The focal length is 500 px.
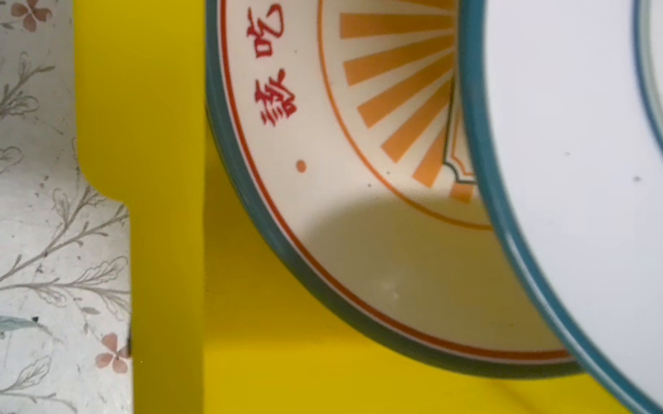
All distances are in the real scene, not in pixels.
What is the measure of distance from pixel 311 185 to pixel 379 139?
0.96 inches

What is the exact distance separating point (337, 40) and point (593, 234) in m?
0.078

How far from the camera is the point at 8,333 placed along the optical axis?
0.508 ft

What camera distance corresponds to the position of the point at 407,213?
165 mm

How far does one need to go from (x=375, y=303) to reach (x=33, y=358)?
0.116 m

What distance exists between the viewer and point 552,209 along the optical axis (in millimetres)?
107

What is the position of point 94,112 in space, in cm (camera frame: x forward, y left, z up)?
(7.0, 3.5, 1.3)

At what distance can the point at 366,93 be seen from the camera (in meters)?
0.157

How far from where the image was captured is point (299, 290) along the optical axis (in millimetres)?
181

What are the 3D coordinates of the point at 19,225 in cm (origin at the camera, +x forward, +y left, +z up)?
(15.1, 10.4, -0.7)

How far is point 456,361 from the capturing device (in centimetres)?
16.7

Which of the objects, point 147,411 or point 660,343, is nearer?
point 147,411

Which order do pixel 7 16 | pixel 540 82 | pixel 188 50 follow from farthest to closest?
pixel 7 16
pixel 540 82
pixel 188 50

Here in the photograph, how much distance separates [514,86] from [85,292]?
0.456 ft

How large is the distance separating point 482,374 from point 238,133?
9.6cm

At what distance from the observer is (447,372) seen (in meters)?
0.173

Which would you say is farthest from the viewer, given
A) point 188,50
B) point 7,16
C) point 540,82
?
point 7,16

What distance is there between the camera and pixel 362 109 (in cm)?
15.7

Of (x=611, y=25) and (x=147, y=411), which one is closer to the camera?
(x=147, y=411)

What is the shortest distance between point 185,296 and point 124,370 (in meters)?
0.114

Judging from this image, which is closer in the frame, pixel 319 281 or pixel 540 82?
pixel 540 82

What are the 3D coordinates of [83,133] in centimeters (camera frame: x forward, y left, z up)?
(7.0, 3.7, 1.0)

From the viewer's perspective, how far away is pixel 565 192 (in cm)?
10.7
